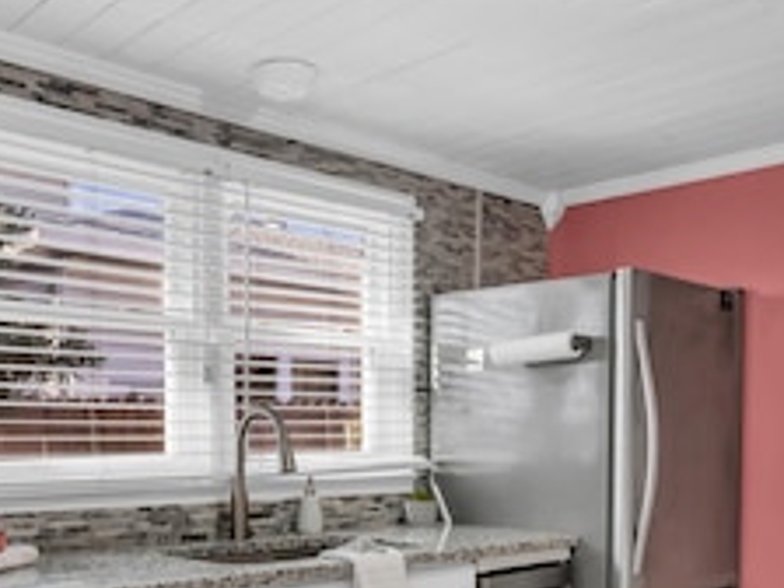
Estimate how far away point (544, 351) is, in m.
3.242
